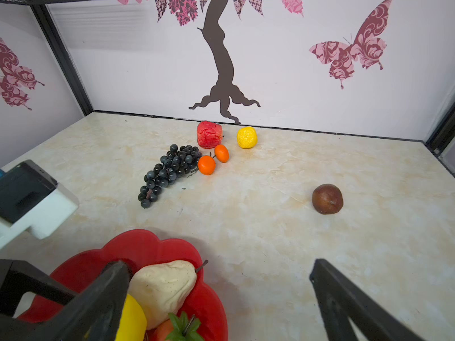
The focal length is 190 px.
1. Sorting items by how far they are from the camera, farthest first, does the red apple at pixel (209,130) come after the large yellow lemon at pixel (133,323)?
no
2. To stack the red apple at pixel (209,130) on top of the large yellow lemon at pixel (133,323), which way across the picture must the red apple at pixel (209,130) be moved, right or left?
left
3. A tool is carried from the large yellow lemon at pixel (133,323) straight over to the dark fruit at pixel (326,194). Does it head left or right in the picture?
right
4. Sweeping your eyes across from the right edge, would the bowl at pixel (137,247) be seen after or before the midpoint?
after
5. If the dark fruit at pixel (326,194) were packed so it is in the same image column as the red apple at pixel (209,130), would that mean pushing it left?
yes
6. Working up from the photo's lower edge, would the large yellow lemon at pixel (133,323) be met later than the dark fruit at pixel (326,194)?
no
